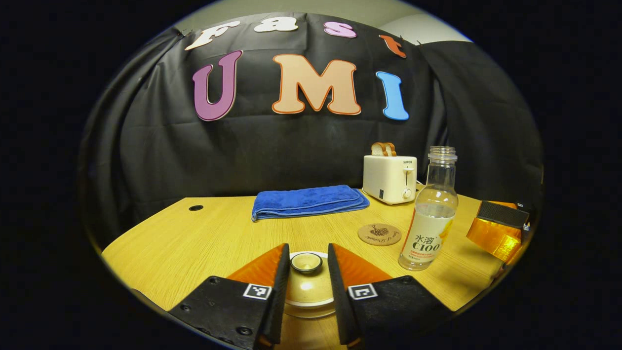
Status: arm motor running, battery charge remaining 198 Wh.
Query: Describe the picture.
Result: A gripper reaches over a wooden table holding a toaster with bread, a blue towel, a coaster and a bottle, with colorful letters on a black curtain behind.
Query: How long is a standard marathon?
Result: About 42.2 kilometers
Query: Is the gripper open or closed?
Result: It is open.
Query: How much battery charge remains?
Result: The battery has 198 Wh remaining.
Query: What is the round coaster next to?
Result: The round coaster is next to the bottle on the table.
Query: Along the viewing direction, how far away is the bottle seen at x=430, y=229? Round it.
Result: About 5 in.
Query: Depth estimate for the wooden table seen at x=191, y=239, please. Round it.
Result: About 9 in.
